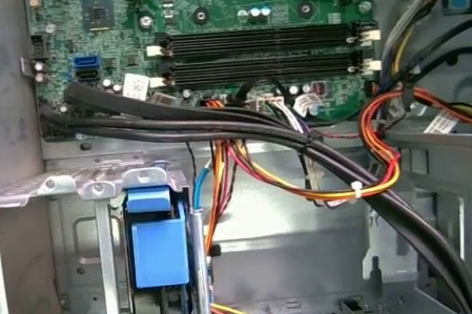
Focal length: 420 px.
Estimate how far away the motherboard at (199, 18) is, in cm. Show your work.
Real size ≈ 24.5 cm
Edge pixels: (28, 18), (372, 18)
Size in the image = 372 - 28 = 344 px
Distance = focal length · real size / size in the image = 420 · 24.5 / 344 = 29.9 cm
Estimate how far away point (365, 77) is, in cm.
30.1
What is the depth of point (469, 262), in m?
0.223
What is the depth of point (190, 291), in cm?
17.7
